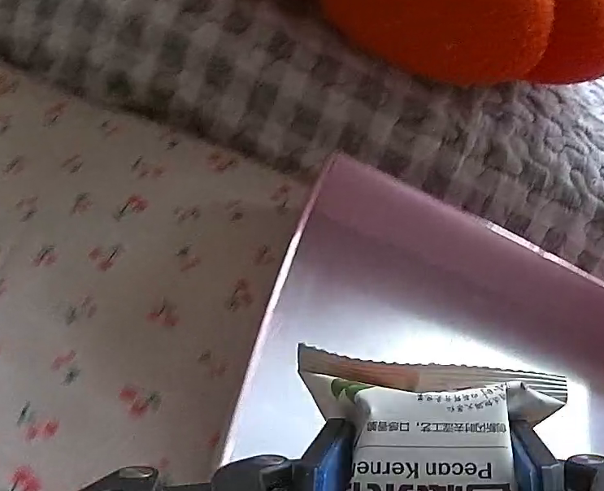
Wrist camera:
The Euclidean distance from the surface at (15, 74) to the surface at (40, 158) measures 7 centimetres.
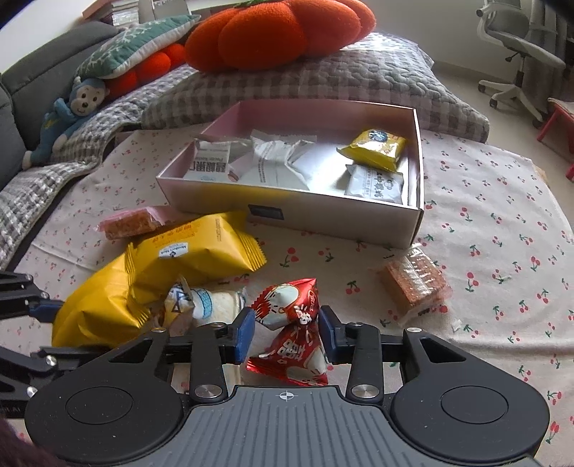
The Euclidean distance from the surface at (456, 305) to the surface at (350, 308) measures 8 centimetres.
